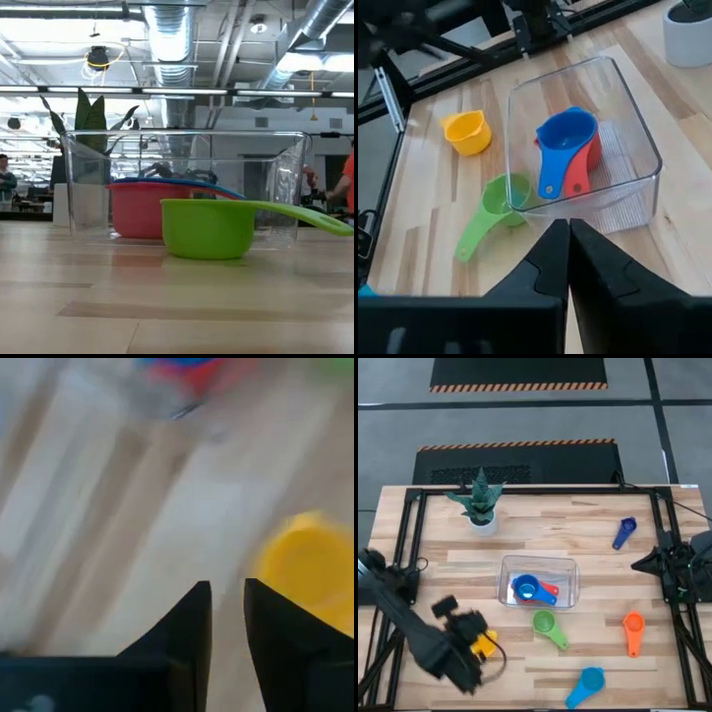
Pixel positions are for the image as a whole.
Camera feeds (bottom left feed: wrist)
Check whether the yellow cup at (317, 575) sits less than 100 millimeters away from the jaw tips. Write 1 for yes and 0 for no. 0
